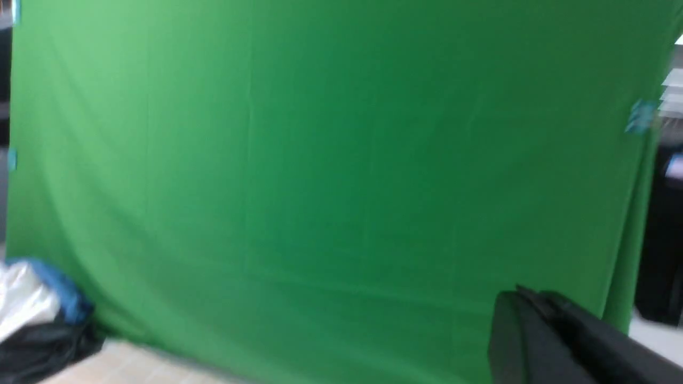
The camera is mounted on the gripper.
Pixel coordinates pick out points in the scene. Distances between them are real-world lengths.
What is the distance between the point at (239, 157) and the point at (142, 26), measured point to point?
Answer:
Roughly 26.9 cm.
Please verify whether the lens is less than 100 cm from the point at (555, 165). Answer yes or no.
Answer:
Yes.
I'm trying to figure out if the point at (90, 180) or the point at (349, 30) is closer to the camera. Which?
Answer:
The point at (349, 30).
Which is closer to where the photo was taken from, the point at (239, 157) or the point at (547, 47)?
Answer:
The point at (547, 47).
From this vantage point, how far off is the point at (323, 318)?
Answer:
Roughly 68.1 cm.
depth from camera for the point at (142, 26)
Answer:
Roughly 76.1 cm.
